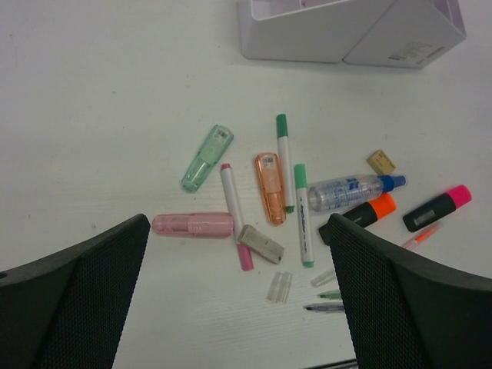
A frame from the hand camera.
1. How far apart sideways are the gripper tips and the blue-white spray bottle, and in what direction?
right 0.127 m
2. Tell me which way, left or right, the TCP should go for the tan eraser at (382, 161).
right
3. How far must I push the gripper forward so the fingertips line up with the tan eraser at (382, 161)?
~0.201 m
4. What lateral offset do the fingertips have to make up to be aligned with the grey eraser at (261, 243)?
right 0.021 m
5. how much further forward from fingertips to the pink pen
~0.126 m
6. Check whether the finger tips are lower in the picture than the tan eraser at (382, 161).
yes
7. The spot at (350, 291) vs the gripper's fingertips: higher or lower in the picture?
lower
